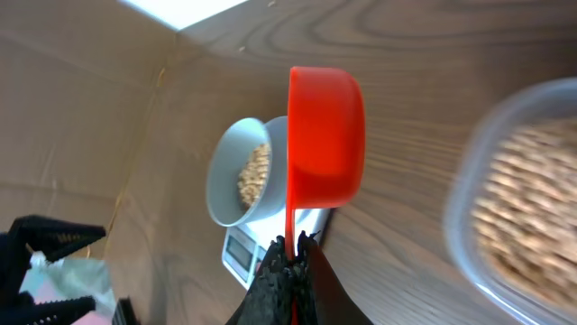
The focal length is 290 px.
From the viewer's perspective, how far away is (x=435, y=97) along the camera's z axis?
0.26 m

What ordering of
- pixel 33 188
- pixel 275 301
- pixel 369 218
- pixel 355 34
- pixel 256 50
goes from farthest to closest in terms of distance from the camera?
pixel 33 188 → pixel 256 50 → pixel 355 34 → pixel 369 218 → pixel 275 301

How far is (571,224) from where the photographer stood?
0.14 meters

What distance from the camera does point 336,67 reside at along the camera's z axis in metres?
0.36

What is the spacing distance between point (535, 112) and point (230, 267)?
0.37 metres

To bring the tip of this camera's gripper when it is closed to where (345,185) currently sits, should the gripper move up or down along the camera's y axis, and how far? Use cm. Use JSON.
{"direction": "up", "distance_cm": 2.6}

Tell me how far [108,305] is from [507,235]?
1.24 metres

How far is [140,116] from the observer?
3.191 feet

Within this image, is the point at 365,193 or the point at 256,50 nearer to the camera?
the point at 365,193

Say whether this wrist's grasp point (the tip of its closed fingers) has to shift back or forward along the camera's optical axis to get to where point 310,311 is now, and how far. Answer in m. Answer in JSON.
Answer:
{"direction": "back", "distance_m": 0.034}

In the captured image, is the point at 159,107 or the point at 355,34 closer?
the point at 355,34

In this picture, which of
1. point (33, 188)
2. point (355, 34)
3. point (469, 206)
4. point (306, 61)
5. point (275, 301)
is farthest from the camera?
point (33, 188)

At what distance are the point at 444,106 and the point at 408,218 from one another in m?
0.10

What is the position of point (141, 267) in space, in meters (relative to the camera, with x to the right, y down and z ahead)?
(-0.339, 0.252, 0.686)

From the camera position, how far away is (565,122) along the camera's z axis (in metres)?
0.15

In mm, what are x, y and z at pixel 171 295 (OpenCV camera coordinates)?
(-211, 250, 540)

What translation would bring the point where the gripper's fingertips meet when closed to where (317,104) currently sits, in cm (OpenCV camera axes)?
(1.1, -5.5, 0.7)

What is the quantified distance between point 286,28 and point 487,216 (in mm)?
416

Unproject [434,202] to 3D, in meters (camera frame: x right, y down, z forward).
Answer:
(0.122, 0.034, 0.240)

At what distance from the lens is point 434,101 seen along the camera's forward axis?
0.26 m

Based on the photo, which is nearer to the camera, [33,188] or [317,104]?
[317,104]

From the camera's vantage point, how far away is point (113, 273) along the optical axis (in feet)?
2.77

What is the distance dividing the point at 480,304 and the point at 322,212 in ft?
0.48

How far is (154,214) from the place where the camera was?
0.71 m

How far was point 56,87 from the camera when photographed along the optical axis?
830 mm

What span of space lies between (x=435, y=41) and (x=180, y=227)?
1.730 ft

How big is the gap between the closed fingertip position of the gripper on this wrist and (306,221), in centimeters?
21.4
